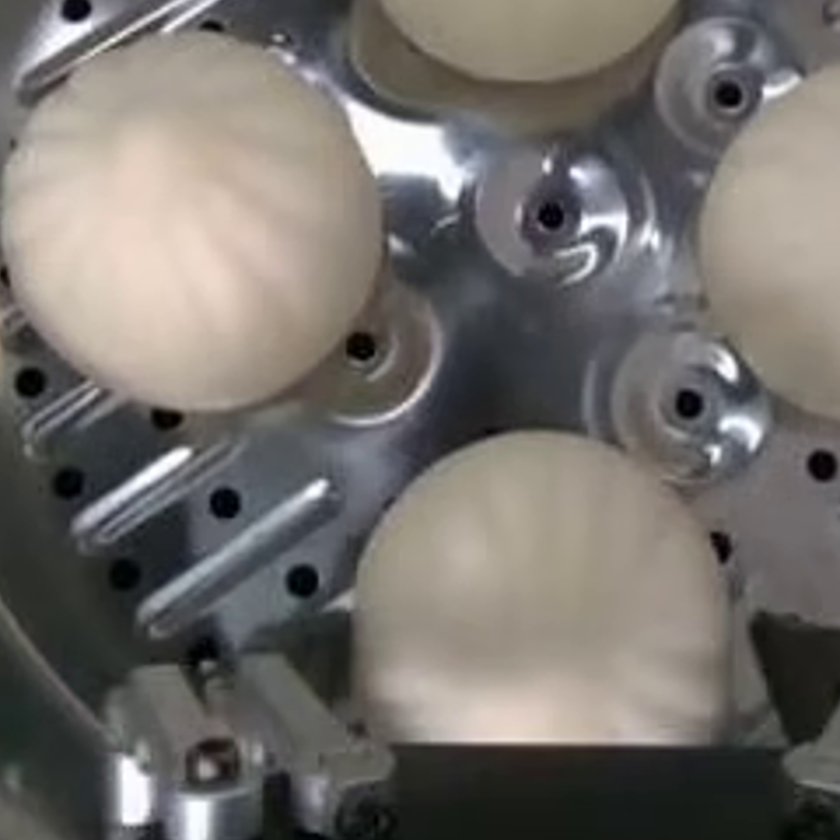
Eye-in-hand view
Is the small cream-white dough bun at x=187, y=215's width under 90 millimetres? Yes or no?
Yes.
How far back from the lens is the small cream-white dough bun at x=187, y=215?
Roughly 202 millimetres.
